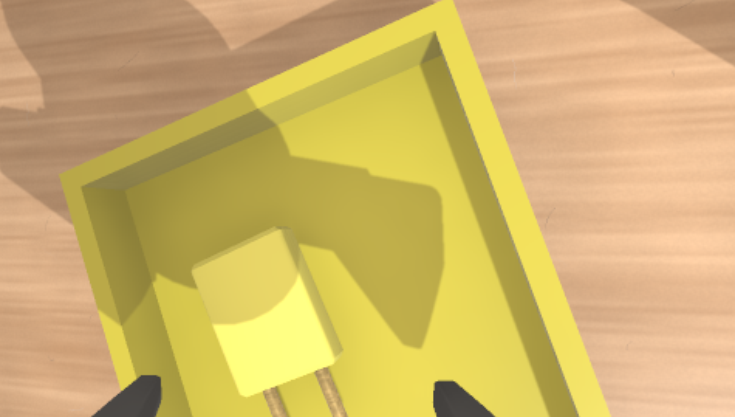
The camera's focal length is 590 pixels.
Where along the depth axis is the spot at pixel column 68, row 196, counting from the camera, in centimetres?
18.3 cm
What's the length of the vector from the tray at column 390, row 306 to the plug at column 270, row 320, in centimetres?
3.8 cm
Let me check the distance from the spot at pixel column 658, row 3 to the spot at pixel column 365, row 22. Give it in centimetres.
8.2 cm
